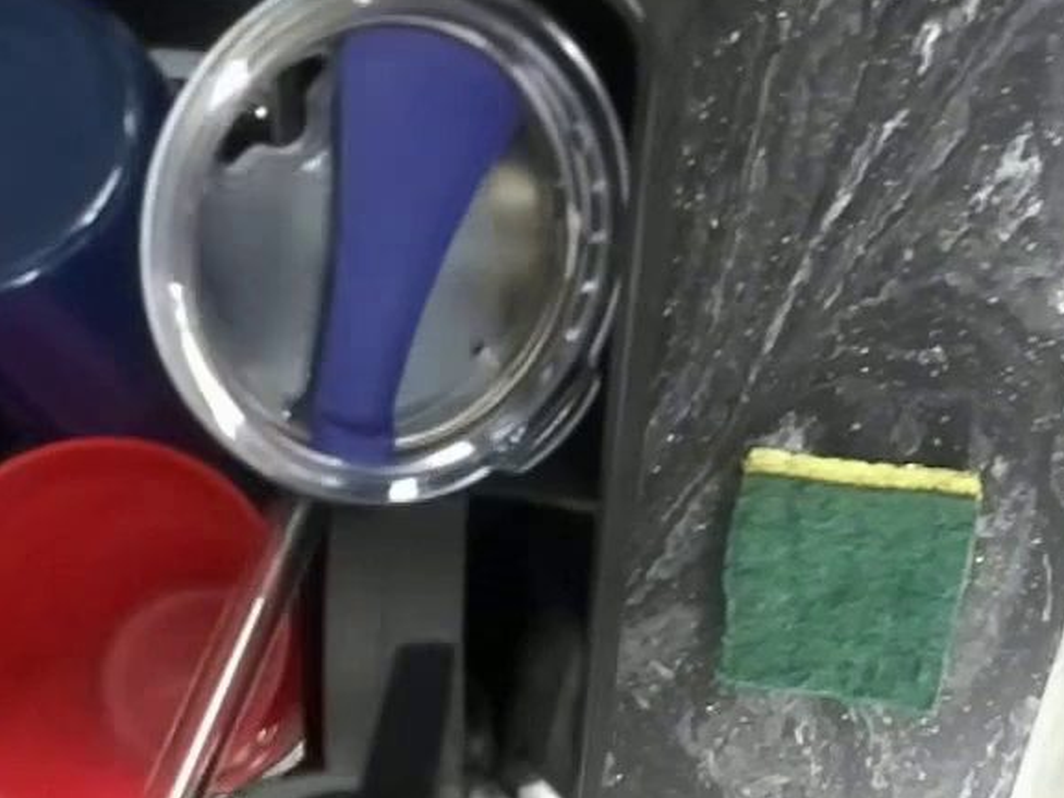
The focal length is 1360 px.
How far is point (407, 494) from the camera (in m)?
0.237
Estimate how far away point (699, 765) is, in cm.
48.1
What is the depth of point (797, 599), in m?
0.421
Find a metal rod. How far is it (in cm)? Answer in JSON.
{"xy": [228, 682], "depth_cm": 24.0}
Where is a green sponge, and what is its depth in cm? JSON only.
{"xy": [850, 592], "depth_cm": 41.6}
